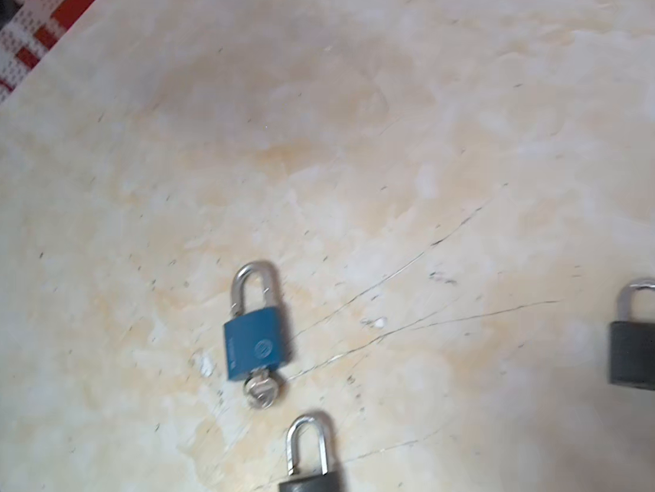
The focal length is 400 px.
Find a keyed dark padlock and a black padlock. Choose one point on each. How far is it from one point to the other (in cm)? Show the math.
Keyed dark padlock: pixel (648, 362), depth ≈ 18.4 cm
Black padlock: pixel (313, 488), depth ≈ 20.6 cm
Difference in the image plane ≈ 17.1 cm
Depth difference = 20.6 - 18.4 = 2.2 cm
Distance = sqrt(difference in the image plane^2 + depth difference^2) = sqrt(17.1^2 + 2.2^2) = 17.2 cm
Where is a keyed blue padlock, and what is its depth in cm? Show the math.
Position in the image: (254, 330)
Edge pixels: (248, 263), (260, 407)
Size in pixels = sqrt((260 - 248)^2 + (407 - 263)^2) = 144 px
True size ≈ 9.1 cm
Depth = focal length * true size / size in pixels = 400 * 9.1 / 144 = 25.3 cm
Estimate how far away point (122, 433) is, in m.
0.261
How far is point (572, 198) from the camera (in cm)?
22.9
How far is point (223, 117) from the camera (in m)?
0.329
